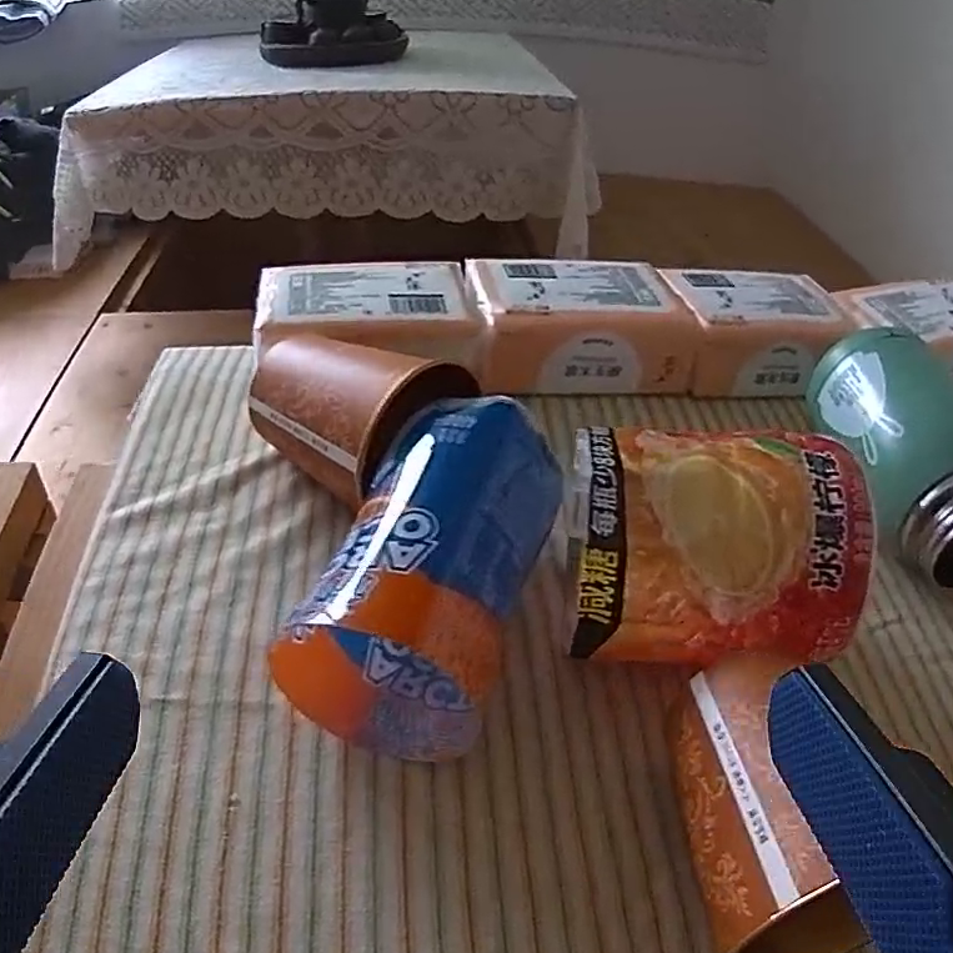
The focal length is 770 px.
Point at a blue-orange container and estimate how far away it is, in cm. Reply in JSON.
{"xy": [427, 583], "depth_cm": 21.6}
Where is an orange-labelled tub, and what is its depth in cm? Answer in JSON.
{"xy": [727, 546], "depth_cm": 22.3}
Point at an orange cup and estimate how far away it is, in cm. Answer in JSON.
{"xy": [758, 833], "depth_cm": 16.2}
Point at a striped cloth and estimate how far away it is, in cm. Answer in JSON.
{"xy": [327, 896], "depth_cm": 19.4}
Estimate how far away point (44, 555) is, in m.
0.33
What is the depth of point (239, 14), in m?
1.43
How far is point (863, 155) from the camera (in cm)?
138.7
